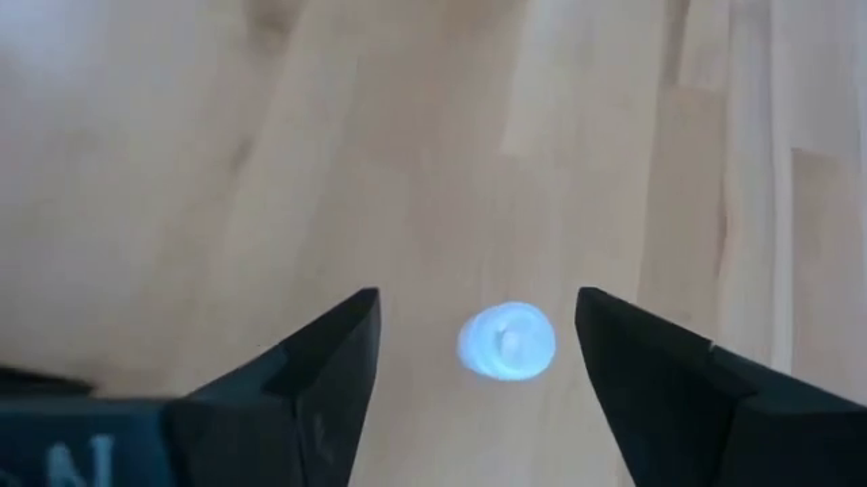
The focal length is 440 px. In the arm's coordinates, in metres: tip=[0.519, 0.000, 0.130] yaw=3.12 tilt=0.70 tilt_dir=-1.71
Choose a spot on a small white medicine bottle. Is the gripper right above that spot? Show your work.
Small white medicine bottle: at (505, 342)
Where the gripper would land: (427, 352)
Offset right in the image ≈ 0.026 m
Offset up in the image ≈ 0.000 m
Image right, in the arm's axes = (cos(yaw), sin(yaw)) = (cos(3.12), sin(3.12)) = (-1.000, 0.022)
Image up, in the arm's axes = (-sin(yaw), cos(yaw)) = (-0.022, -1.000)
Move = offset right × image right + offset up × image up = 0.026 × (-1.000, 0.022) + 0.000 × (-0.022, -1.000) = (-0.026, 0.001) m
New position = tip + move = (0.519, 0.000) + (-0.026, 0.001) = (0.493, 0.001) m
Distance to move = √((-0.026)² + 0.001²) = 0.026 m
Lined up (within 0.02 m)? 0.026 ≥ 0.02, so no
